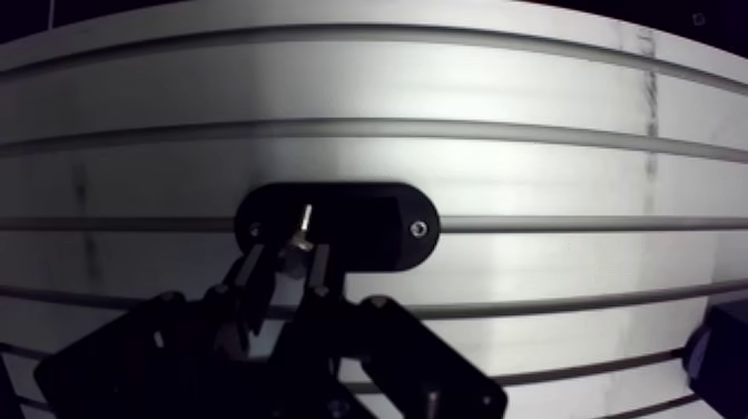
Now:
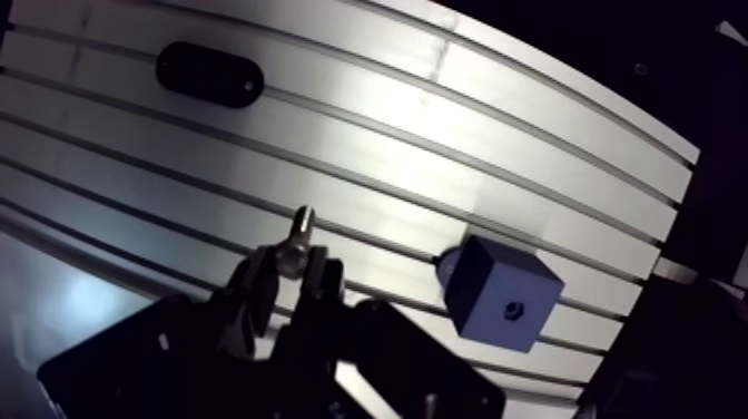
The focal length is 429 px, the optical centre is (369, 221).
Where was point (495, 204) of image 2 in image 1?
[729, 260]
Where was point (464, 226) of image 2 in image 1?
[706, 300]
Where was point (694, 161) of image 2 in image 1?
out of view
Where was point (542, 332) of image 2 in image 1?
out of view
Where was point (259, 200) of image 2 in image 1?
hidden
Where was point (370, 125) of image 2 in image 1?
[593, 223]
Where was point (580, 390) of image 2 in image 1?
out of view
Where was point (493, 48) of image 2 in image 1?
[695, 67]
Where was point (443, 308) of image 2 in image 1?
[688, 394]
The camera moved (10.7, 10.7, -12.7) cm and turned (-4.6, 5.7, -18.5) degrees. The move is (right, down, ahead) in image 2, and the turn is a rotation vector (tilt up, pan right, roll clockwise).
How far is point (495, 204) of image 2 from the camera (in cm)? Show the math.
Same point in image 1: (729, 260)
Lens distortion: too large to triangulate
Depth ~ 39.3 cm
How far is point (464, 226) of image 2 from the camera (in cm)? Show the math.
Same point in image 1: (706, 300)
Lens distortion: too large to triangulate
Depth ~ 39.8 cm
